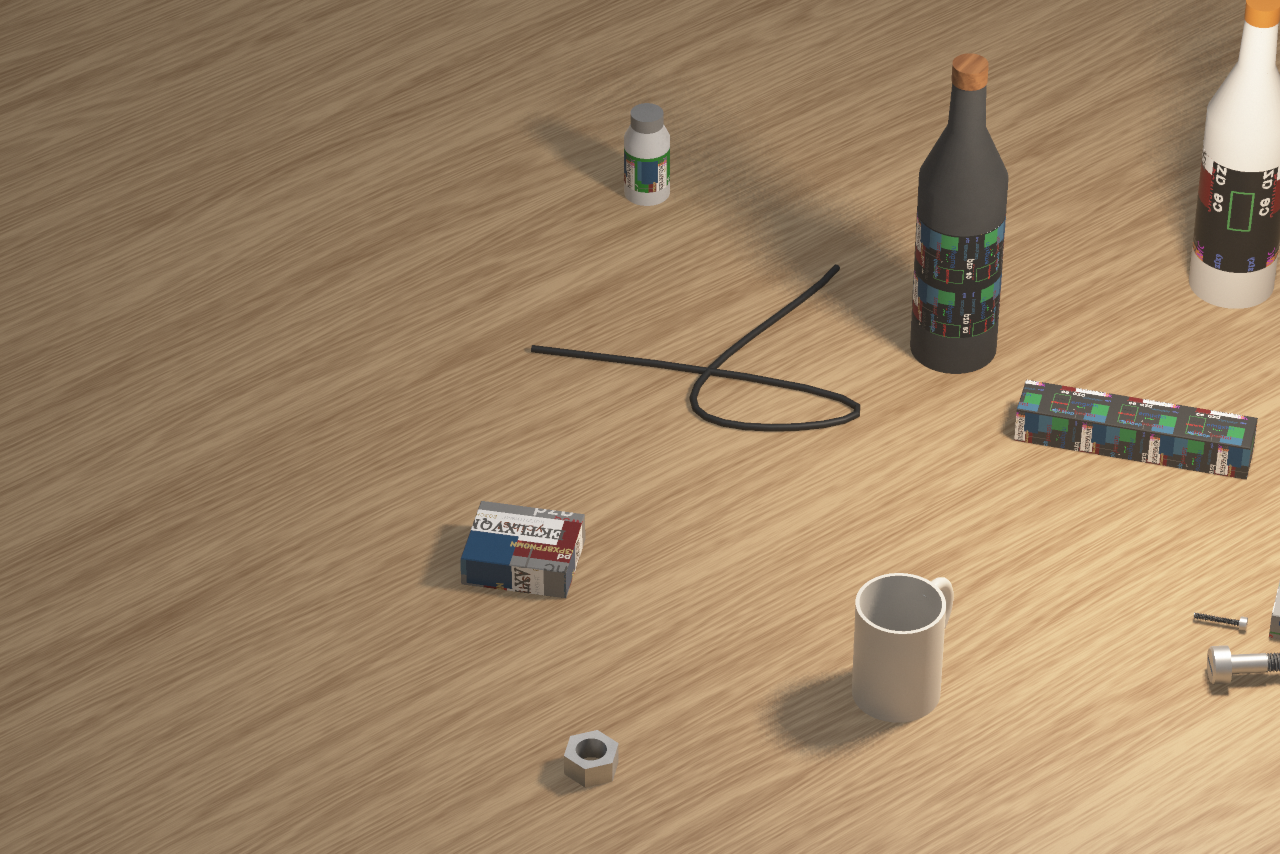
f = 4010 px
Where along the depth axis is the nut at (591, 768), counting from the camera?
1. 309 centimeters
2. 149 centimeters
1.
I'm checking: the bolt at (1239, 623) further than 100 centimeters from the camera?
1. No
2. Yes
2.
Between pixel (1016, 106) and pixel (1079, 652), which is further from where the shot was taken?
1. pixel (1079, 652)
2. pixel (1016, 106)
2.
